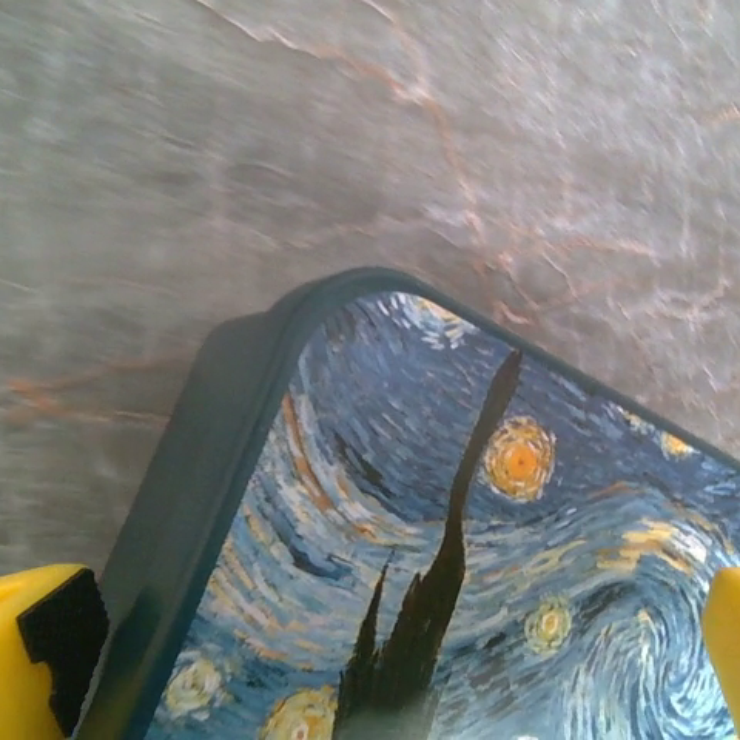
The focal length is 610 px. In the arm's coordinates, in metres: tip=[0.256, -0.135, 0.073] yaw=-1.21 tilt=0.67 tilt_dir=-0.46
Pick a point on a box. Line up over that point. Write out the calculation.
Box: at (523, 509)
Going straight down, the gripper lands at: (400, 595)
Gap right in the image ~ 0.015 m
Gap up in the image ~ 0.014 m
Image right, in the arm's axes = (cos(yaw), sin(yaw)) = (cos(-1.21), sin(-1.21)) = (0.353, -0.936)
Image up, in the arm's axes = (-sin(yaw), cos(yaw)) = (0.936, 0.353)
Move = gap right * image right + gap up * image up = 0.015 * (0.353, -0.936) + 0.014 * (0.936, 0.353) = (0.018, -0.009) m
Target = tip + move = (0.256, -0.135) + (0.018, -0.009) = (0.274, -0.144) m
Length of the move = sqrt(0.018**2 + (-0.009)**2) = 0.02012 m
Already lined up (within 0.02 m)? 0.02012 >= 0.02, so no
